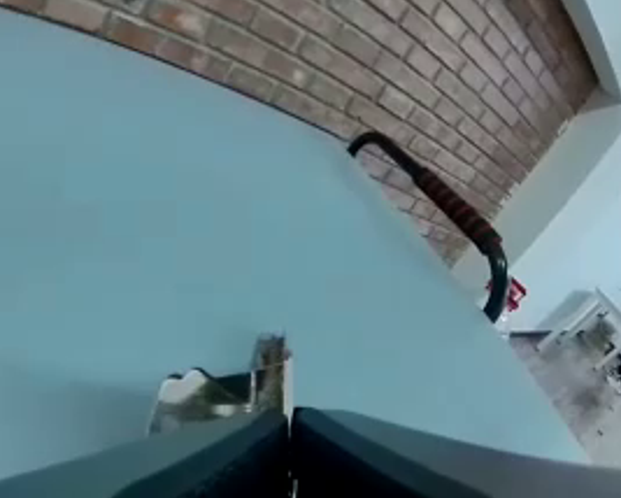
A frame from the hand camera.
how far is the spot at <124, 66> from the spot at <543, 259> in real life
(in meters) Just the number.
1.579
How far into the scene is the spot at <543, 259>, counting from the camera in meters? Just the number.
1.341
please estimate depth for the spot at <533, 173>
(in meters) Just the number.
1.215
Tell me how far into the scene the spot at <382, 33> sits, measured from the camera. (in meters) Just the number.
0.679
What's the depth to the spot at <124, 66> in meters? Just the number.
0.448
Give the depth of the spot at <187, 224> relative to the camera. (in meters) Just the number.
0.258
